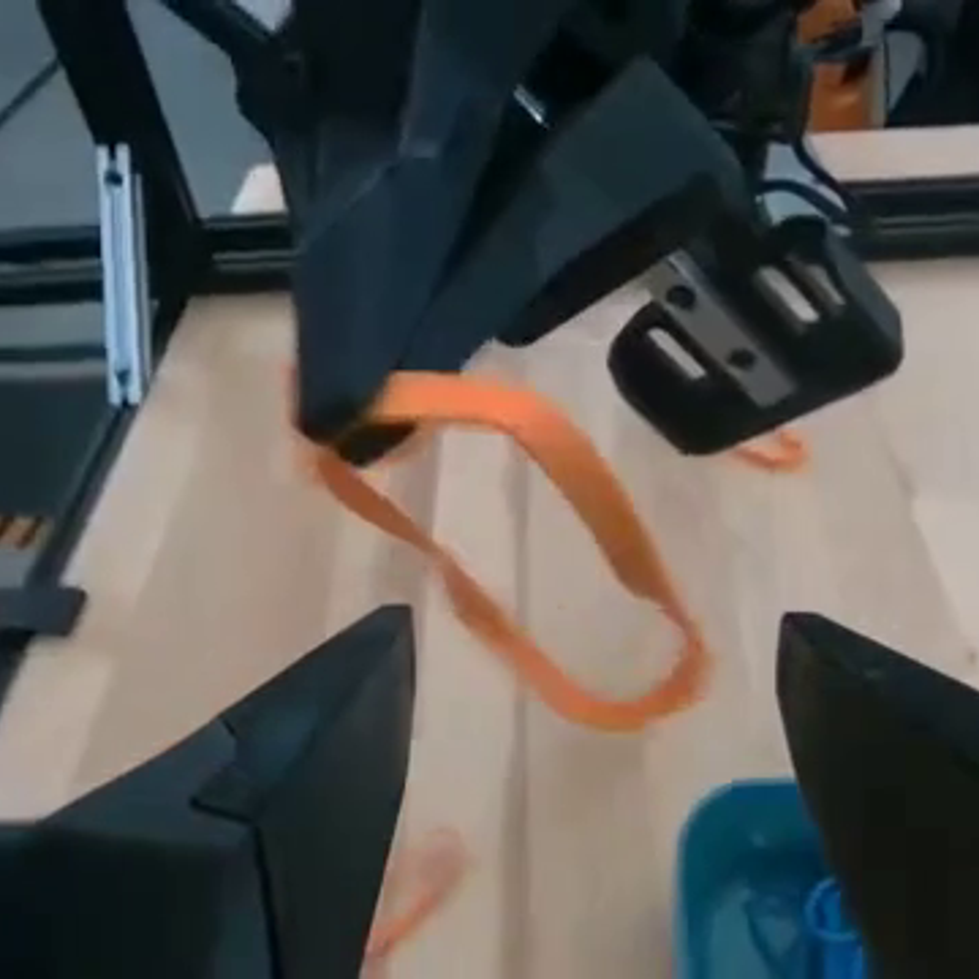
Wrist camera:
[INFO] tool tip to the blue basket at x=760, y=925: 24 cm
